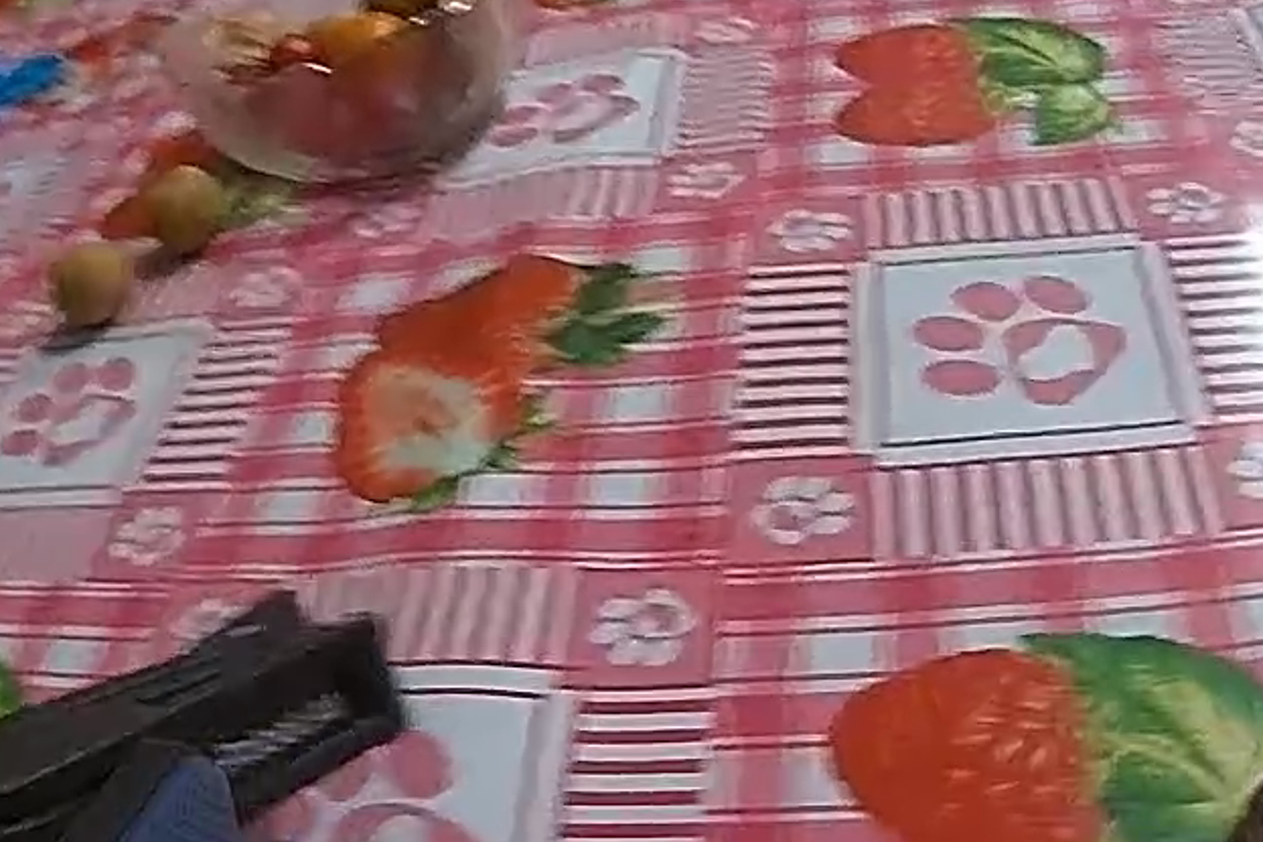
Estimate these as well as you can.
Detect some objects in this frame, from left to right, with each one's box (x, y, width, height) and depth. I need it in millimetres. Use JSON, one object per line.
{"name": "orange fruit", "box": [51, 239, 83, 90], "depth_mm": 333}
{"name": "orange fruit", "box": [140, 166, 91, 92], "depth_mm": 353}
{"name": "orange fruit", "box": [300, 10, 107, 57], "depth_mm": 377}

